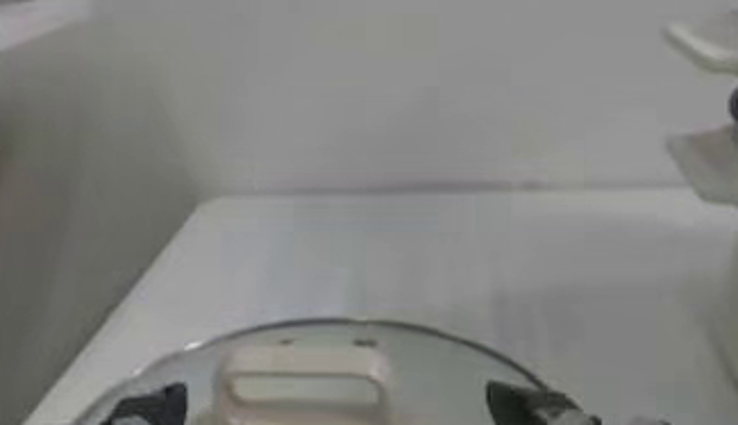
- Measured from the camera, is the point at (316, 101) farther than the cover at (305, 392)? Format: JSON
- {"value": true}
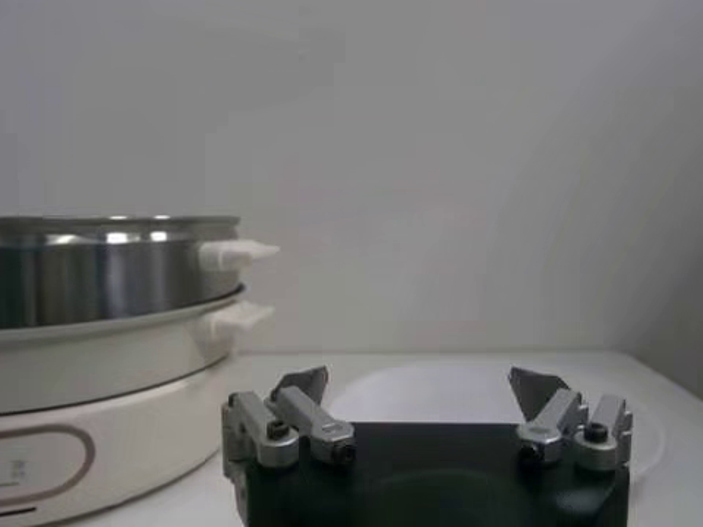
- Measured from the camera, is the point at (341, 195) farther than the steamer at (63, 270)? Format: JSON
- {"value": true}
